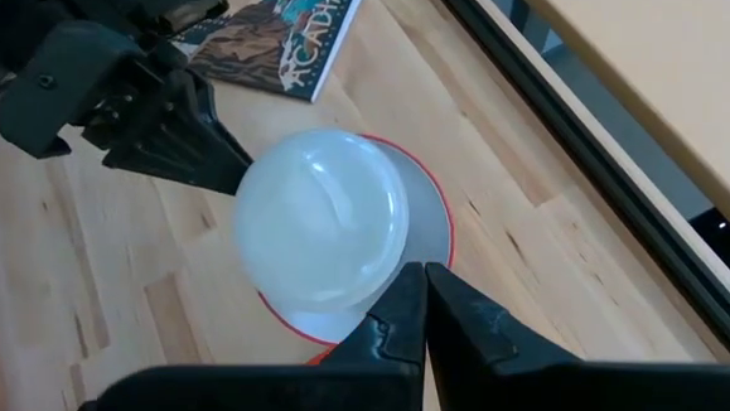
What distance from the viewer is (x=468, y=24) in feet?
1.383

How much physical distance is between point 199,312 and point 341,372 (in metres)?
0.380

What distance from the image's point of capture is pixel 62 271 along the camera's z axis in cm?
41.8

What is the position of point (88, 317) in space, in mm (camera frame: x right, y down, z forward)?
(-259, 105, 396)

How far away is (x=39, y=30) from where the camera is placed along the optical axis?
200 millimetres

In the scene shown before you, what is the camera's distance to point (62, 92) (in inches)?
6.18

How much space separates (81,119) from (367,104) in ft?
0.933

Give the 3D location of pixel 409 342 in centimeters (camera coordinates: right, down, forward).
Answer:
(0.7, 2.2, 6.4)

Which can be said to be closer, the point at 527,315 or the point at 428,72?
the point at 527,315

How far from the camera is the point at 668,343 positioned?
297mm

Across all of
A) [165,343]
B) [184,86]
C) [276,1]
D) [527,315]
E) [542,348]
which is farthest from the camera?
[276,1]

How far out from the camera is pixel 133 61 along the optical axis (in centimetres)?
18.5

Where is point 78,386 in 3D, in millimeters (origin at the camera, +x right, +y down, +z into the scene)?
(-255, 161, 374)

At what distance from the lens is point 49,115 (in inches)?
6.17

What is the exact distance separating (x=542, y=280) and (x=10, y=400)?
1.581 ft

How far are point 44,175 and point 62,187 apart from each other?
30mm

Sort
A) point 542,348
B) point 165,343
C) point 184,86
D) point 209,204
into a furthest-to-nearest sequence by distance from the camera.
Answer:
point 209,204
point 165,343
point 184,86
point 542,348

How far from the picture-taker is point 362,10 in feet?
1.500

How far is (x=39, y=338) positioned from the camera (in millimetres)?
398

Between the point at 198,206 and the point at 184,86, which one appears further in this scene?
the point at 198,206

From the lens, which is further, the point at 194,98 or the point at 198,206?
the point at 198,206

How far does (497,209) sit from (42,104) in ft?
1.024

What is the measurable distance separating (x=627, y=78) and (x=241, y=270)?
394mm
